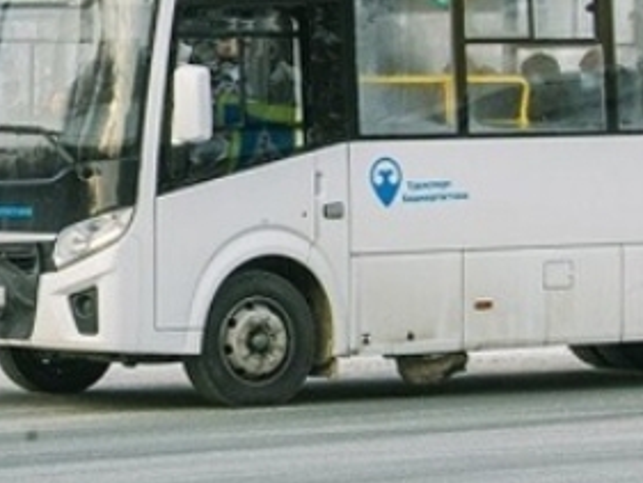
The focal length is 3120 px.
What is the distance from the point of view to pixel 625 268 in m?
20.2

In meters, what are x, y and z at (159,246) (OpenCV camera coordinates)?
(-0.95, 0.03, 18.26)

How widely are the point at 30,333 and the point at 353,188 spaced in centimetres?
221

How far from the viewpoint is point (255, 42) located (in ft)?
61.7

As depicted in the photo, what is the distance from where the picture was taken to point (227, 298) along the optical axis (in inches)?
731

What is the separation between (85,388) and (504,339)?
110 inches

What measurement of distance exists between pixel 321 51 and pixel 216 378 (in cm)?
211

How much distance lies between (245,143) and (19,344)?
1.82 metres

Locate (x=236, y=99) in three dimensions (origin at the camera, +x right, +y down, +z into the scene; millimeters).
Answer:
(-507, -851, 18723)

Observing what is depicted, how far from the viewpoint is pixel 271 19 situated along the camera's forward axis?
1887 cm

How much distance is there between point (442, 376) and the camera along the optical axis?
20.4m

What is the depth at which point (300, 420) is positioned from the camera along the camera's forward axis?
1793 cm

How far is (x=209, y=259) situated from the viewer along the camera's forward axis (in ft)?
60.5

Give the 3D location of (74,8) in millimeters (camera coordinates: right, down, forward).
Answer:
(-1479, -1399, 18622)

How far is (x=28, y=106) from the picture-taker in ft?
61.0

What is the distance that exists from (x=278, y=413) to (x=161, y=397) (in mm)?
1813

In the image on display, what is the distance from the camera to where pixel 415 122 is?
1944cm

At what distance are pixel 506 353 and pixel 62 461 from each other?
9620 millimetres
